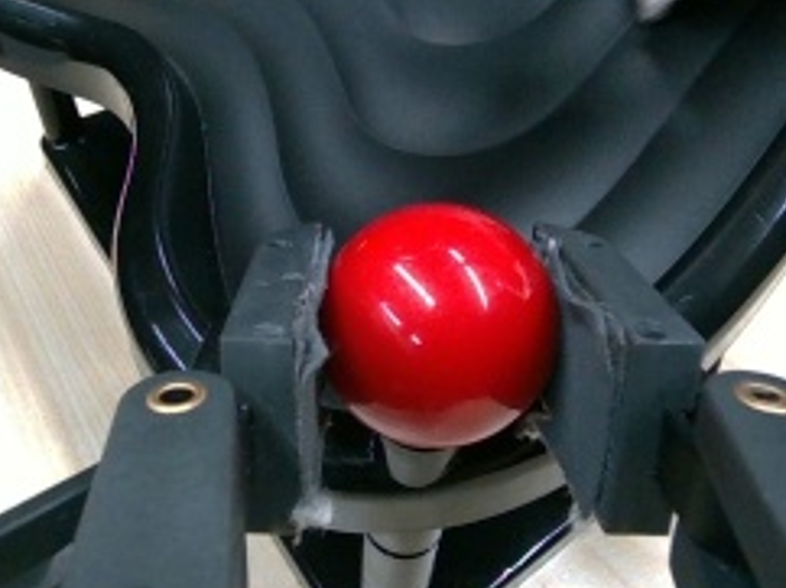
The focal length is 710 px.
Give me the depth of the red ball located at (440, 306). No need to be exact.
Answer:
8 centimeters
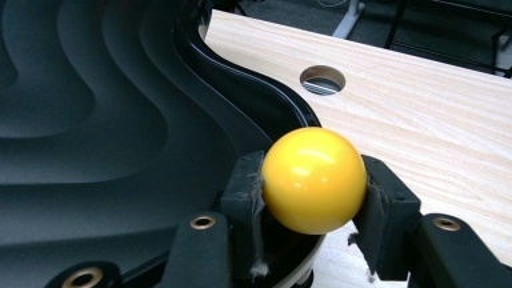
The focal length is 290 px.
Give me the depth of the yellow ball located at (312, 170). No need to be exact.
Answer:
8 centimeters
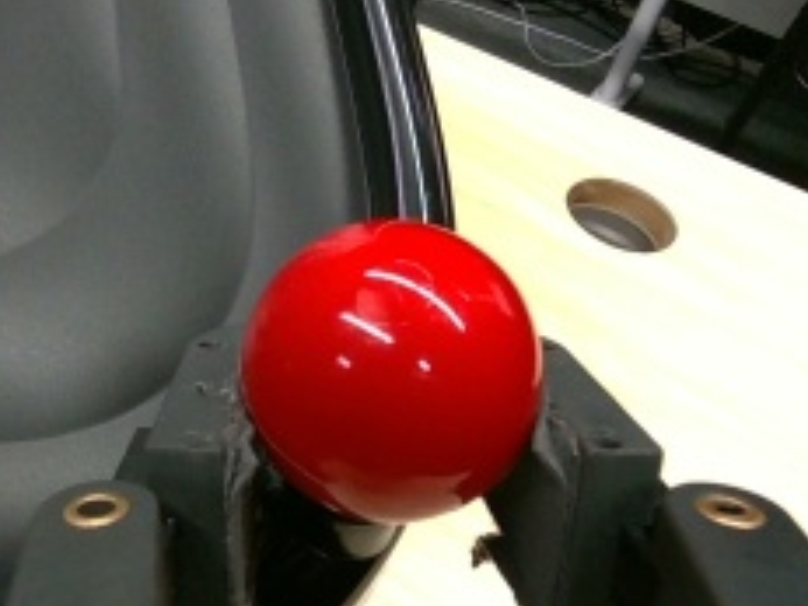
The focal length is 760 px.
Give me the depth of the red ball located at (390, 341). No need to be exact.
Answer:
8 centimeters
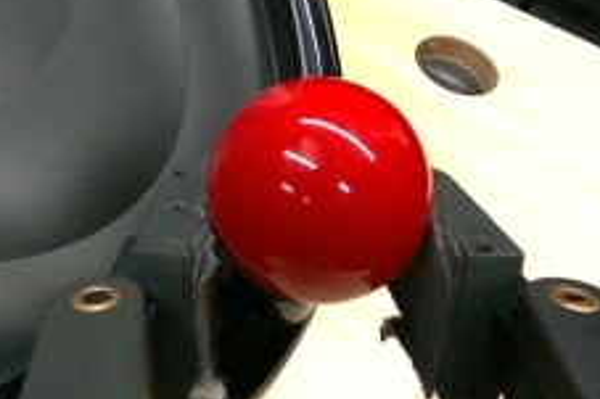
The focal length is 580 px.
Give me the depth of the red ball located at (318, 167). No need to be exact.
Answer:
8 centimeters
